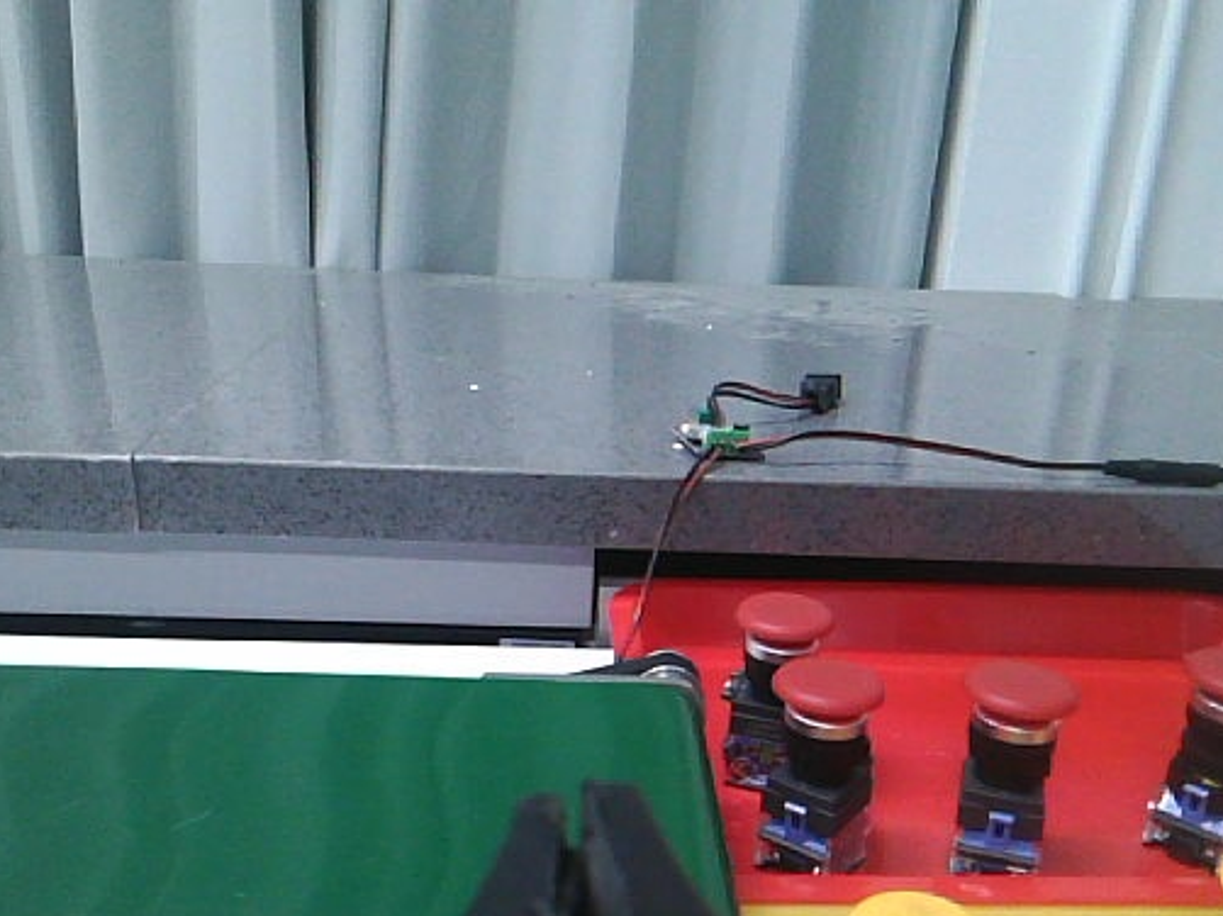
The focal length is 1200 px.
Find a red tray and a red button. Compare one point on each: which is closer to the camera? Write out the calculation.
Red tray: at (1119, 644), depth ~ 60.9 cm
Red button: at (1017, 693), depth ~ 40.9 cm
Depths: 40.9 < 60.9
Answer: red button
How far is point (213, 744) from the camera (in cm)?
38.1
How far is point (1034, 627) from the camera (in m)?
0.606
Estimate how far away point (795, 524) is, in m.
0.578
